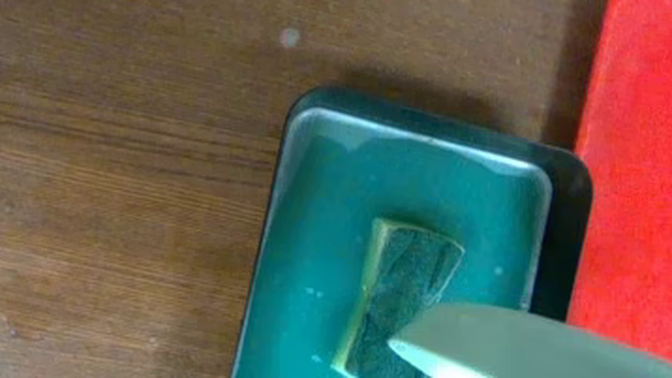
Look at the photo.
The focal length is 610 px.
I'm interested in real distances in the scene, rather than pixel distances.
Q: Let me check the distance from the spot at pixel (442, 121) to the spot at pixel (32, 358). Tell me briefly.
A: Estimated: 27.3 cm.
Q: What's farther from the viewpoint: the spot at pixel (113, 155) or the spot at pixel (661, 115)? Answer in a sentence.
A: The more distant is the spot at pixel (661, 115).
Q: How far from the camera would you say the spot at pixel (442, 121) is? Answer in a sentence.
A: It's 37.1 cm away.
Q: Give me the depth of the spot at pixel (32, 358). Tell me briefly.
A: Roughly 32.8 cm from the viewpoint.
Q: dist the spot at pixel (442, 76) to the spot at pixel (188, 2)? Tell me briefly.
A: Approximately 16.3 cm.
